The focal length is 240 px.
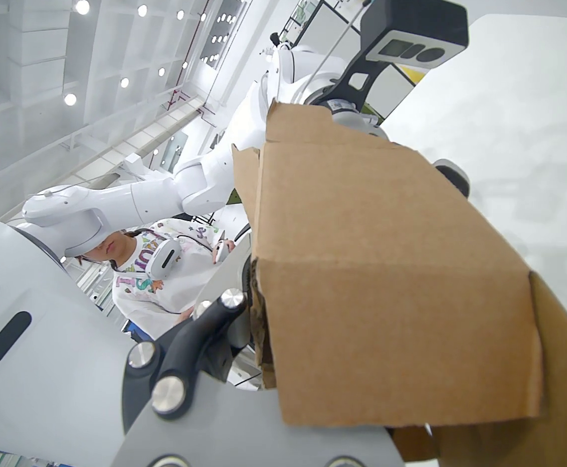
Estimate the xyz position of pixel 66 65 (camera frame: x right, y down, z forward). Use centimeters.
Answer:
(-384.1, -296.4, 365.4)

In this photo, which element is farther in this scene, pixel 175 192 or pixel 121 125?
pixel 121 125

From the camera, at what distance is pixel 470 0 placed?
1.223 metres

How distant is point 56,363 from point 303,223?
43.4 cm

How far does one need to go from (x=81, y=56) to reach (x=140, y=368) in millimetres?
5883

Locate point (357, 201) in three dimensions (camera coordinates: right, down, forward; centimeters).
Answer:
(2.8, -1.2, 8.9)

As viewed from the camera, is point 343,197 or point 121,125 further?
point 121,125

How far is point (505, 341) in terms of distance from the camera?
6.0 cm

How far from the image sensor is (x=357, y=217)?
8.2 cm

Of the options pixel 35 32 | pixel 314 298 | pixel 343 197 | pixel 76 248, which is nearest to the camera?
pixel 314 298

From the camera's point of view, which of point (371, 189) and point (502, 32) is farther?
point (502, 32)

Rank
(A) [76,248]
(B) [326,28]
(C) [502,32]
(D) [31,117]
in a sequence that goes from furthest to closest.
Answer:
(D) [31,117] > (B) [326,28] > (A) [76,248] > (C) [502,32]

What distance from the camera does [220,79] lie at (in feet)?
18.610

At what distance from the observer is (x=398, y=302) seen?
0.211 feet

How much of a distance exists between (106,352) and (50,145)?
5438 millimetres

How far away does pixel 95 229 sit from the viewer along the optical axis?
0.469 m

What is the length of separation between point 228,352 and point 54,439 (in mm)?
449

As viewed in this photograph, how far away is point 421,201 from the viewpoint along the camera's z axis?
0.293 ft

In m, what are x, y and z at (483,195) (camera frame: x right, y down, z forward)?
(0.223, -0.042, 0.260)

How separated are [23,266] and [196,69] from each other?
732.6 centimetres

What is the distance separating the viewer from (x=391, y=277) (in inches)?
2.60

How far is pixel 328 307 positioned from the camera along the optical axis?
63mm

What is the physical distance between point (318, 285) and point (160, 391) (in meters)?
0.049
